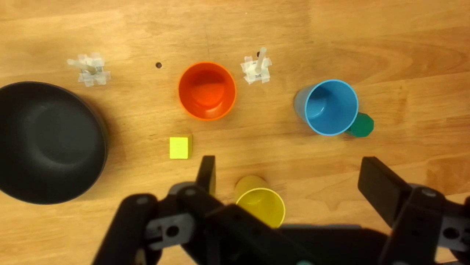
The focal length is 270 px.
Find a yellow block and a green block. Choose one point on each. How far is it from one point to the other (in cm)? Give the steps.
Yellow block: at (179, 148), depth ≈ 42.1 cm
Green block: at (361, 126), depth ≈ 43.3 cm
Difference in the image plane ≈ 29.2 cm
Depth difference = 43.3 - 42.1 = 1.2 cm
Distance = √(difference in the image plane² + depth difference²) = √(29.2² + 1.2²) = 29.2 cm
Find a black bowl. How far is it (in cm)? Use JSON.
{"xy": [55, 140], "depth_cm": 42.4}
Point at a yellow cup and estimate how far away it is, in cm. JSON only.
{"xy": [262, 205], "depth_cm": 46.1}
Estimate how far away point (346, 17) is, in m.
0.432
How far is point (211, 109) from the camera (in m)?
0.439
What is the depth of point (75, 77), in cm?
41.3
